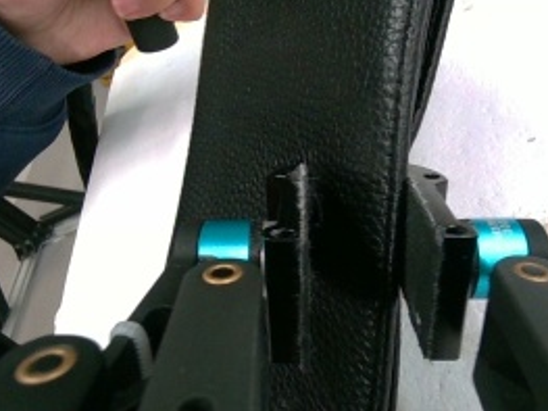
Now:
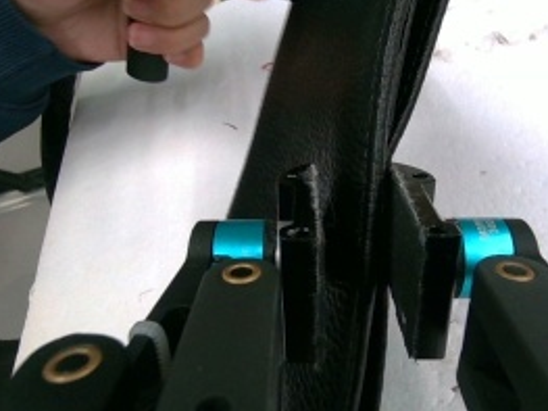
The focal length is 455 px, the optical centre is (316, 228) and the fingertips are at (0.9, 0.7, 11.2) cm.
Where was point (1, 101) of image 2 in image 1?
[14, 125]
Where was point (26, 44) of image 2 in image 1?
[22, 63]
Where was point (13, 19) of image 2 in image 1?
[2, 38]
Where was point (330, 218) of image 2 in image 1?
[317, 218]
